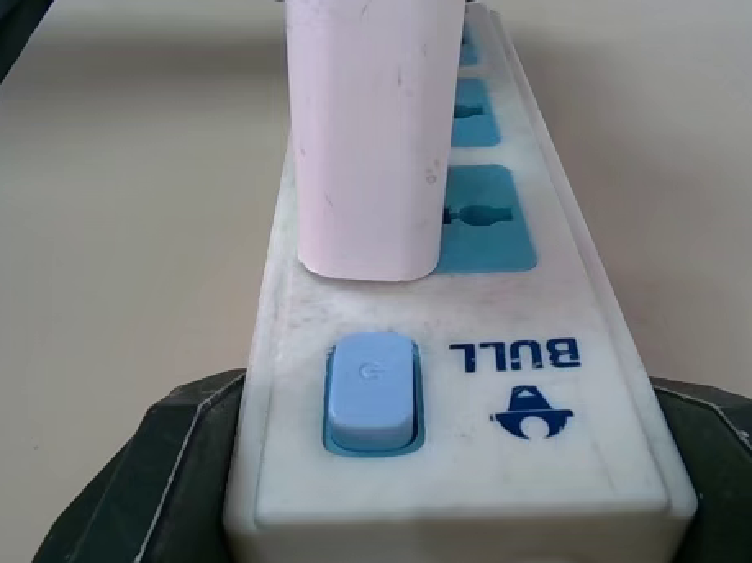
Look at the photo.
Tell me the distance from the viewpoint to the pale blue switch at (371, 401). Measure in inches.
3.1
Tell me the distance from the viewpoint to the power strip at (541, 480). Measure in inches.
2.9
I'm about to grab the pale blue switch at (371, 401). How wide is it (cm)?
1.1
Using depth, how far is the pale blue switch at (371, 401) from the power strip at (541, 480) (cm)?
2.2
